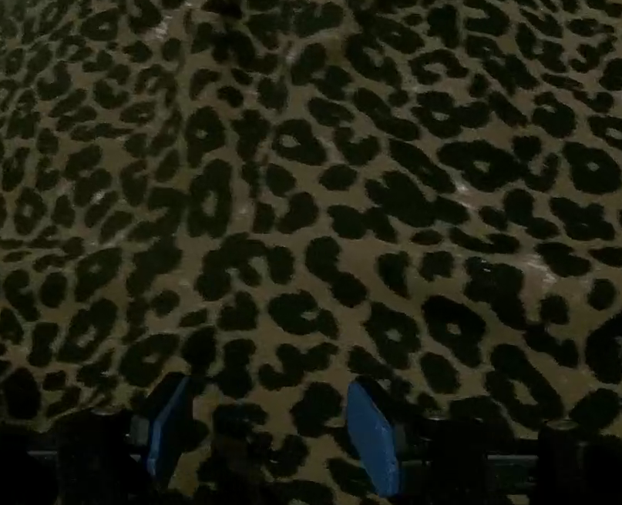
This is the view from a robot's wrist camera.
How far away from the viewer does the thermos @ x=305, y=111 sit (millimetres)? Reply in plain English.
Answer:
The camera can't see the thermos from here.
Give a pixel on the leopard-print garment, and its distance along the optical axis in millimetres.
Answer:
x=324, y=132, 234 millimeters
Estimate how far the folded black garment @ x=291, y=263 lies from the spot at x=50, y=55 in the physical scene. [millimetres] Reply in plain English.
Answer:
This photo doesn't show any folded black garment.
